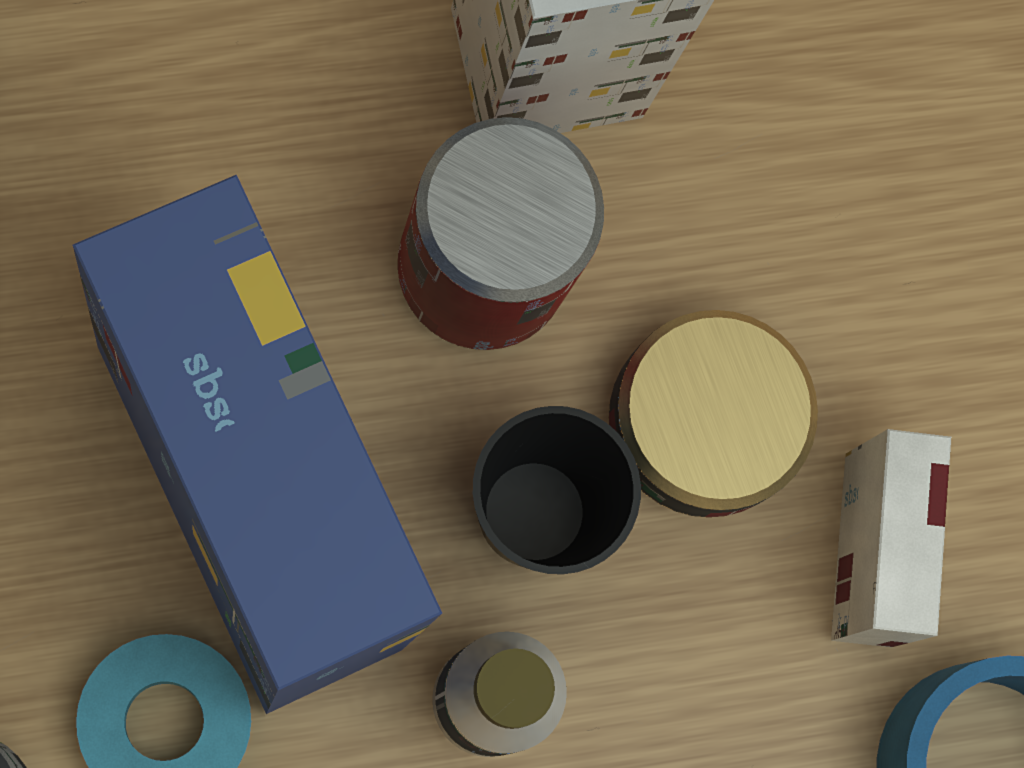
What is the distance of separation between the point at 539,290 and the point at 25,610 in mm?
256

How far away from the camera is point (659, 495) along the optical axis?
105.5 cm

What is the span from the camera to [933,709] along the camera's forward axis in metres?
1.024

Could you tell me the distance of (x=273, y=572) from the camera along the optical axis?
85.6 centimetres

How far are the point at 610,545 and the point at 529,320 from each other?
100mm

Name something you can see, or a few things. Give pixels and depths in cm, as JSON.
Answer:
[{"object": "box", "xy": [891, 539], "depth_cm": 101.0}, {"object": "bottle", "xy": [499, 695], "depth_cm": 95.5}]

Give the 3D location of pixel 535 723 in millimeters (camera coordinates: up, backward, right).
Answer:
(-131, -971, 9)

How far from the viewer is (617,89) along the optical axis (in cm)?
104.4

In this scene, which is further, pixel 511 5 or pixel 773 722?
pixel 773 722

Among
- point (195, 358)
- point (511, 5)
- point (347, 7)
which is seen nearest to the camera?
point (195, 358)

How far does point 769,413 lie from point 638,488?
84mm

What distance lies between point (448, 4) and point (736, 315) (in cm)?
18.9

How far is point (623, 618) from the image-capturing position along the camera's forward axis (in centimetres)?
106.4

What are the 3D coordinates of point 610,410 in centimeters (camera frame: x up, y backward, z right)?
(-1.1, -107.0, 4.2)

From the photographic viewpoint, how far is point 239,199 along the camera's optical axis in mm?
877

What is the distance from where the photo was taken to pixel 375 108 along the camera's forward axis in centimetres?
109.0

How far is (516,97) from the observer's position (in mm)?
1021

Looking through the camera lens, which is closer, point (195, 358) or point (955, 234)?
point (195, 358)
